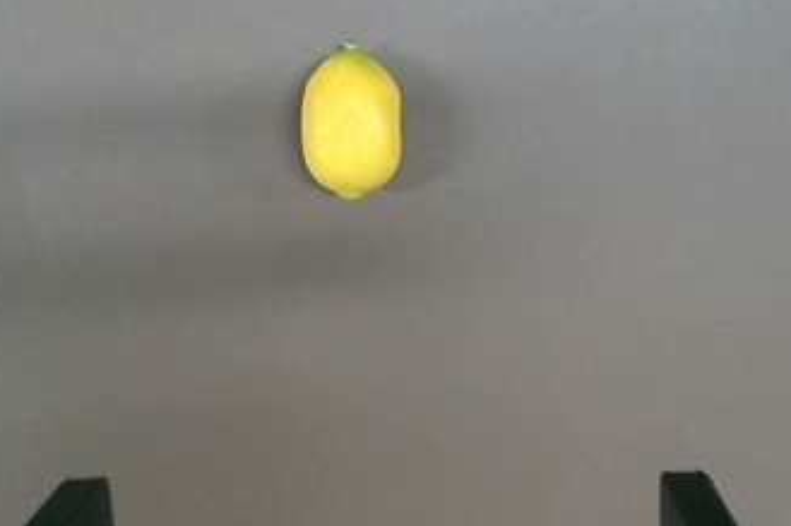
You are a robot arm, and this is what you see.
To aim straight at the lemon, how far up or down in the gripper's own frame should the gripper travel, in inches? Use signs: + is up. 1.6
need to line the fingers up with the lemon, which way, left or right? left
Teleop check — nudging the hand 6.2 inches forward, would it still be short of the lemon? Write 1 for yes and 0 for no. 1
